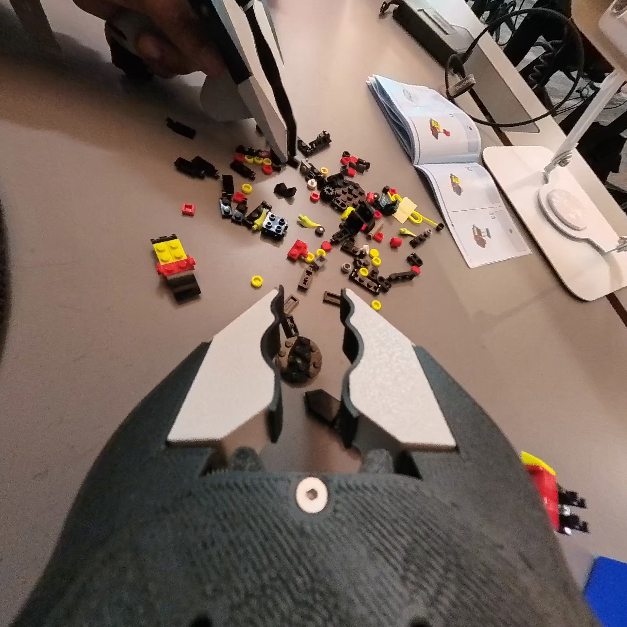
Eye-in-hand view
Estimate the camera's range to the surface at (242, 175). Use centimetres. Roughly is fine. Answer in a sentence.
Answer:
From the viewpoint of this photo, the surface at (242, 175) is 22 centimetres away.
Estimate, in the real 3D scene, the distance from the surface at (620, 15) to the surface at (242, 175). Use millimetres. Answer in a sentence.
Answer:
From the surface at (620, 15) to the surface at (242, 175) it is 319 millimetres.
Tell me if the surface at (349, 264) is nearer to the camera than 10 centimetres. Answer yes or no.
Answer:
no
